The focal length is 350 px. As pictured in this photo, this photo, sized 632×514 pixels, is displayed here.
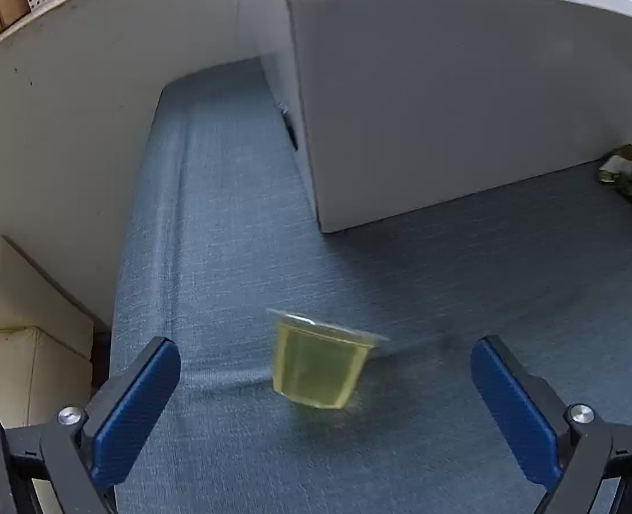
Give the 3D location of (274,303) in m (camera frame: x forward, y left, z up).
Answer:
(0.164, 0.020, -0.022)

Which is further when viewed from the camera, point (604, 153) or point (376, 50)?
point (604, 153)

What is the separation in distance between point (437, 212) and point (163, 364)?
15.3 centimetres

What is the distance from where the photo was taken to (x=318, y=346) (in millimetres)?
118

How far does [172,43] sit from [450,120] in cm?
28.8

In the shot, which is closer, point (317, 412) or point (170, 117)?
point (317, 412)

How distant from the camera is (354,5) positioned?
0.289ft

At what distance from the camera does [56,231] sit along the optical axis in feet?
1.470

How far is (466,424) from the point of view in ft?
0.408

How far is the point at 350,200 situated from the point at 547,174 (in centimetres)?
14.1

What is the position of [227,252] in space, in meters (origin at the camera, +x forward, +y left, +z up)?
(0.183, 0.047, 0.002)

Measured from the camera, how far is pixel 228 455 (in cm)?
12.7

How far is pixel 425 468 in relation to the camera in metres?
0.117

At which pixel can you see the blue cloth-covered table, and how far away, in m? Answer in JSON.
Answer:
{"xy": [392, 500], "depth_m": 0.112}

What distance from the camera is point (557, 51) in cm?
11.2

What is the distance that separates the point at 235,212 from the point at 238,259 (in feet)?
0.107

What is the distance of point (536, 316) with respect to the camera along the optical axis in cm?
14.4

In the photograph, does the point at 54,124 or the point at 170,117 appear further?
the point at 54,124
